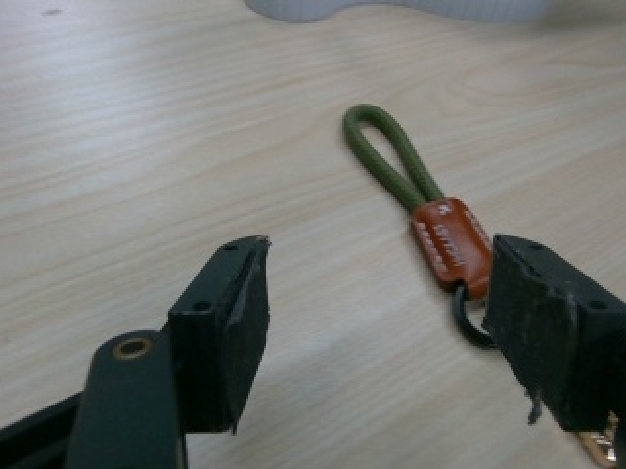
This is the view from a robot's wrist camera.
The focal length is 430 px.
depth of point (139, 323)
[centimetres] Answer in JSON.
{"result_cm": 13.7}

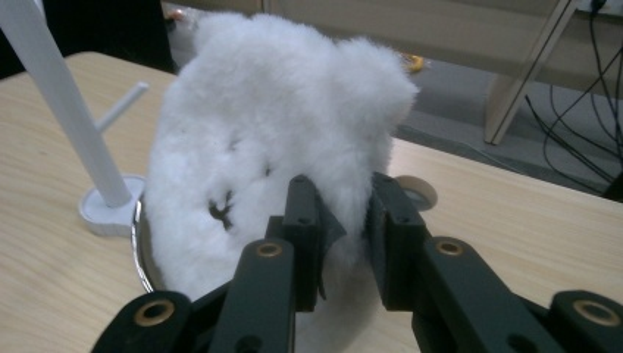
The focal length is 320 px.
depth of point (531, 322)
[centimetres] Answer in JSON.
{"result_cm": 4.9}

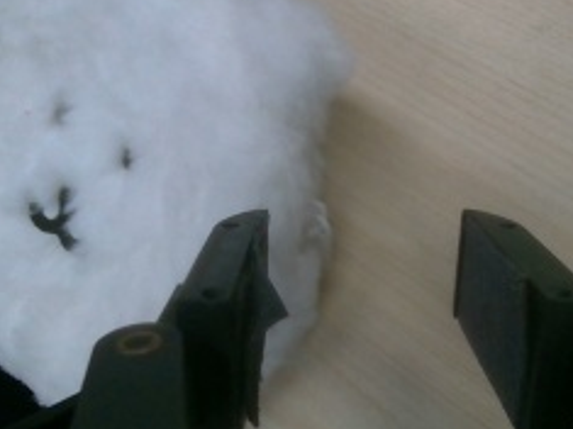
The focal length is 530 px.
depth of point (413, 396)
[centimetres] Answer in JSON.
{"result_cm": 13.6}

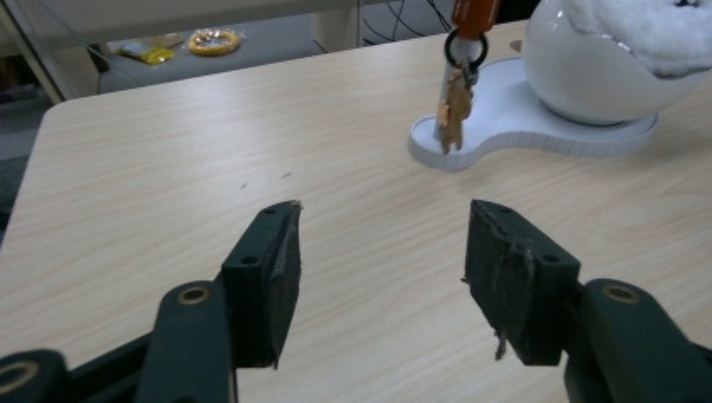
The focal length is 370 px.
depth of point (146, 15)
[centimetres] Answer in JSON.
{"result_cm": 126.6}

